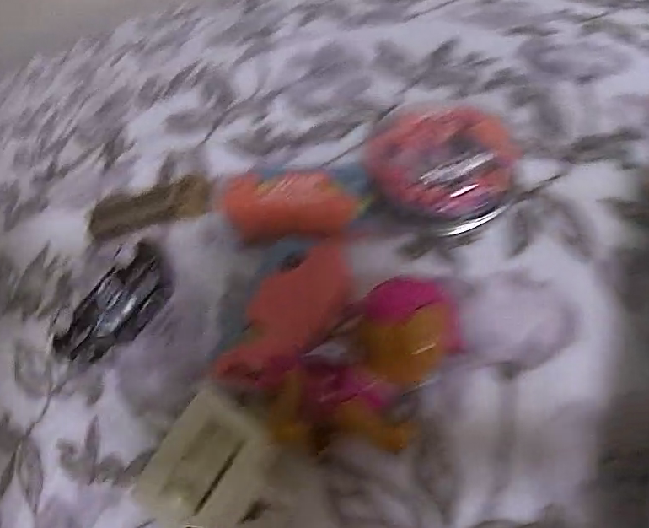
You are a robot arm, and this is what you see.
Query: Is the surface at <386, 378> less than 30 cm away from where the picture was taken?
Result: yes
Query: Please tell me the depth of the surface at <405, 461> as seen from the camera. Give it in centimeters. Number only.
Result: 17.6
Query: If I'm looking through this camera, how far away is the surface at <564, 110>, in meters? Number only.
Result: 0.259
